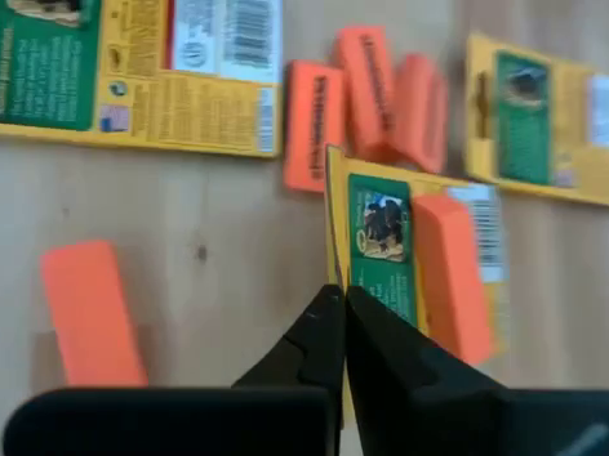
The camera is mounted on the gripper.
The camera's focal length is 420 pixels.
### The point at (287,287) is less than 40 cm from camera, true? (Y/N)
Y

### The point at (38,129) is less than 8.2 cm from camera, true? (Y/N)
N

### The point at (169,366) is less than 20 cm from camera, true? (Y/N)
Y

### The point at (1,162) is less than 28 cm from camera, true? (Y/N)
Y

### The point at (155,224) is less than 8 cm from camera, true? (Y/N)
N

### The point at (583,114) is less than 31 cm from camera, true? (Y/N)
Y

